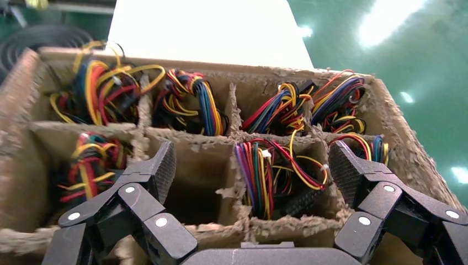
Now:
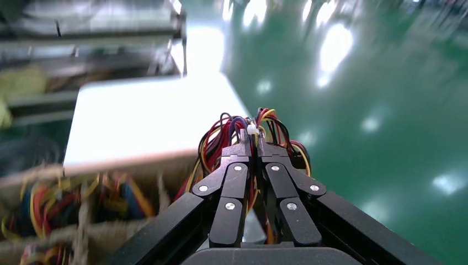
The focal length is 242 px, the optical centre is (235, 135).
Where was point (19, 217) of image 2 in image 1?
[73, 97]
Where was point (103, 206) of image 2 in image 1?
[163, 107]
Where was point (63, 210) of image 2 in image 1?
[119, 101]
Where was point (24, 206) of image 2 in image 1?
[78, 82]
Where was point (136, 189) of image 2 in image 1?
[210, 94]
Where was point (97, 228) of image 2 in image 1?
[160, 130]
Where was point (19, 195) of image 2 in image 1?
[73, 68]
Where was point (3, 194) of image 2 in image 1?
[54, 62]
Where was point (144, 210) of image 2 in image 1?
[216, 125]
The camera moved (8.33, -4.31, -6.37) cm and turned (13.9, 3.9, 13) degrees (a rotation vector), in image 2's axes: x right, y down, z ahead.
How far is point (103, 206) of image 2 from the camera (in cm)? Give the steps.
In image 1: (163, 107)
Lens distortion: small
Corrected for the turn = (163, 107) rotated by (-13.9, -3.9, -13) degrees = (146, 185)
Parallax in x = 146 − 103 = 43 px
Pixels from centre = 146 − 235 = -89 px
Depth = (focal length × move right − pixels from centre × move ahead) ÷ parallax = (242 × 8.33 − (-89) × (-6.37)) ÷ 43 = (2015.86 − 566.93) ÷ 43 = 1448.93 ÷ 43 = 33.7 cm
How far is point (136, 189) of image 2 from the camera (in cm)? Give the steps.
In image 1: (210, 94)
Lens distortion: small
Corrected for the turn = (210, 94) rotated by (-13.9, -3.9, -13) degrees = (192, 161)
Parallax in x = 192 − 136 = 56 px
Pixels from centre = 192 − 235 = -43 px
Depth = (focal length × move right − pixels from centre × move ahead) ÷ parallax = (242 × 8.33 − (-43) × (-6.37)) ÷ 56 = (2015.86 − 273.91) ÷ 56 = 1741.95 ÷ 56 = 31.1 cm
